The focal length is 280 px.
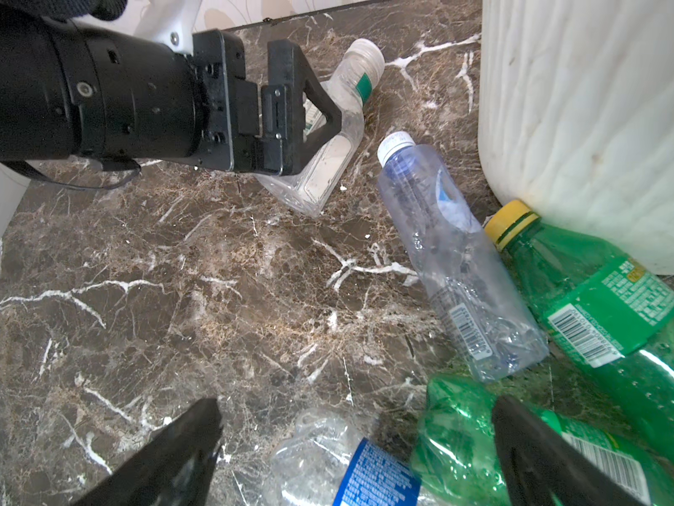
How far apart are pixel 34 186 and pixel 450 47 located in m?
0.652

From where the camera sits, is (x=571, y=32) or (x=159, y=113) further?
(x=159, y=113)

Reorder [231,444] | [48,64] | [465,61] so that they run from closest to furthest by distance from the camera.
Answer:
[48,64], [231,444], [465,61]

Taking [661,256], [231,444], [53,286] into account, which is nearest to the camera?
[661,256]

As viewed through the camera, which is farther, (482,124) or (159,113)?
(482,124)

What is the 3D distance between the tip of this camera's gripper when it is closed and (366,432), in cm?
14.2

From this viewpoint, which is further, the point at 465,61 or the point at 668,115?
the point at 465,61

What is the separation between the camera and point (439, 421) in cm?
15.5

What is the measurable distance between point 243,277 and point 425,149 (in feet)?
0.679

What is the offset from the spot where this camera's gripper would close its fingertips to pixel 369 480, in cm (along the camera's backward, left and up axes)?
(-6.7, -1.3, -7.2)

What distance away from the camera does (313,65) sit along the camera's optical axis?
35.2cm

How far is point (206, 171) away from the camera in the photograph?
363 millimetres

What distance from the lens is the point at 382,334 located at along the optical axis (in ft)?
0.753

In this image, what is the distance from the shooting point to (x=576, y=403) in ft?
0.566

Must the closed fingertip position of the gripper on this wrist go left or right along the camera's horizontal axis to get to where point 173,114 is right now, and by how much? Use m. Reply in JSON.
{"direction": "left", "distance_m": 0.090}

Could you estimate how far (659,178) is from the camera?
10.2cm

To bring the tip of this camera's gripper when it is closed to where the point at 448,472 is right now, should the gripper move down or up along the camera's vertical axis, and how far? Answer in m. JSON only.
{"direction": "down", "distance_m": 0.059}

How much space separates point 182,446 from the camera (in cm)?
8.1

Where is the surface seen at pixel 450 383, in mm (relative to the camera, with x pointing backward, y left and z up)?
(-167, -69, -73)

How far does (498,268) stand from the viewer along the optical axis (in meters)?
0.170

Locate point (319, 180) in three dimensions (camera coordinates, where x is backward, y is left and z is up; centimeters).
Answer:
(-25.4, 1.4, 6.1)

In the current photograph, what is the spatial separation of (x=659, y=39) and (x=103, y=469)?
453mm

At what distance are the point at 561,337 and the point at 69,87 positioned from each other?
0.860 ft

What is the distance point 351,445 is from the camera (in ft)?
0.701

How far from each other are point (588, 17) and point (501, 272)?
120mm

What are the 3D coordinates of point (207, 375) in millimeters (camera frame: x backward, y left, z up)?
(-277, 120, -108)

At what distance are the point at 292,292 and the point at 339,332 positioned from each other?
0.060m
